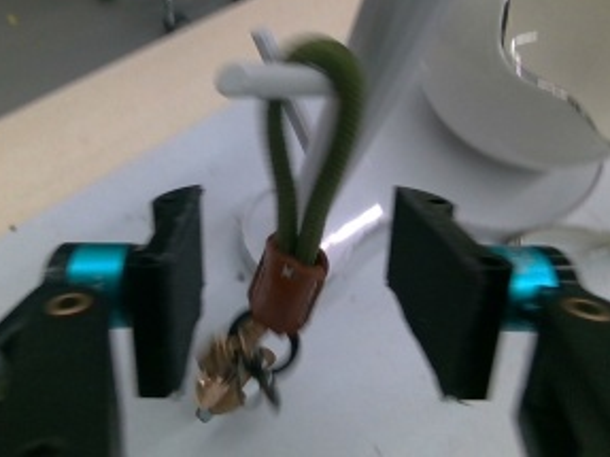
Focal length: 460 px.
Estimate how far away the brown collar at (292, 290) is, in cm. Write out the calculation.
True span ≈ 1.9 cm
Edge pixels: (255, 276), (317, 299)
Apparent span = √((317 - 255)² + (299 - 276)²) = 66 px
Distance from the camera = focal length × true span / apparent span = 460 × 1.9 / 66 = 13.2 cm
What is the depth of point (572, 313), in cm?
6.6
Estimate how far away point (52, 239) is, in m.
0.24
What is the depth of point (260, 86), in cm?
8.9
